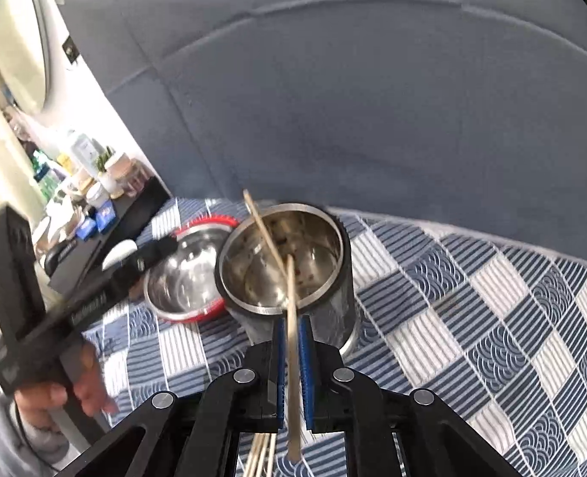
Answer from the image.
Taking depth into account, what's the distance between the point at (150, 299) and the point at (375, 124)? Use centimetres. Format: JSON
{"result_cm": 37.1}

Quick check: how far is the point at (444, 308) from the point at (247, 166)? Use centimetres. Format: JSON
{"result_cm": 35.9}

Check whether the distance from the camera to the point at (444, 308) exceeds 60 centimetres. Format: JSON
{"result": false}

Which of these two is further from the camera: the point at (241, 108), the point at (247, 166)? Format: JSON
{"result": "point at (247, 166)"}

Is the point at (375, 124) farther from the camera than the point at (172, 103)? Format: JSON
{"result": false}

